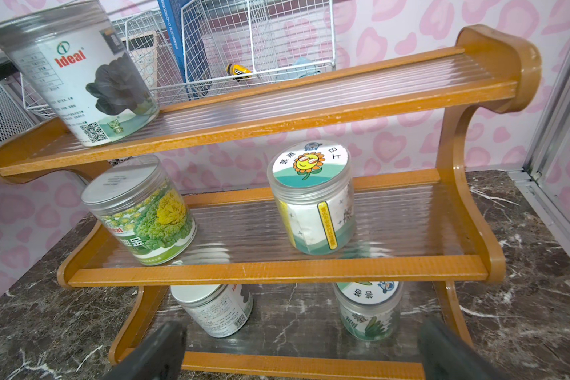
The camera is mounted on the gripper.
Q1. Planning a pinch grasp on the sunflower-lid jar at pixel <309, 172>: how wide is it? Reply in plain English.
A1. Just about 3.0 inches.

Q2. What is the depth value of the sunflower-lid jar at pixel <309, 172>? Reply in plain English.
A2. 9.0 inches, roughly.

